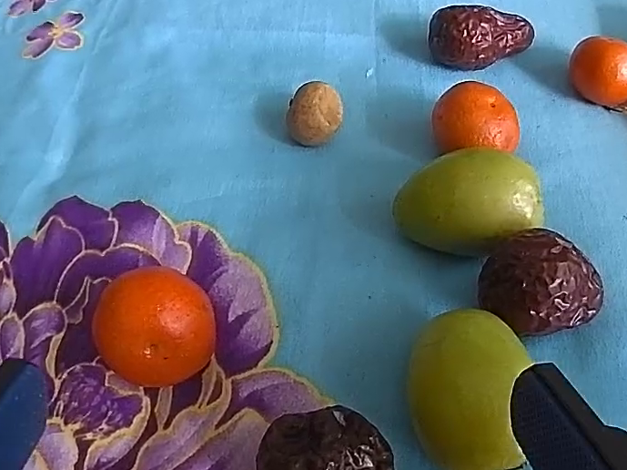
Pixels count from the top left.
Prompt: If the photo were cut along a vertical line running between the green fruit at (464, 200) and the wrinkled dried date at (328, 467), which piece would hold the green fruit at (464, 200), the right or left one?
Options: left | right
Response: right

Prompt: Suppose the planner mirrors the frame horizontally. Which side, right or left, holds the orange at (151, 315)?
Options: right | left
Response: right

Prompt: If you cropped inward from the right edge of this photo, which would be cut off first, the small tan round fruit at (312, 118) or the green fruit at (464, 200)?
Options: the small tan round fruit | the green fruit
Response: the green fruit

Prompt: Would a stick that only spans the distance from the camera to the wrinkled dried date be long enough to touch the small tan round fruit at (312, 118) from the camera?
Options: no | yes
Response: no

Prompt: If the photo is flipped horizontally, on which side of the wrinkled dried date would the orange at (151, 315) appear: right or left?
Options: left | right
Response: right

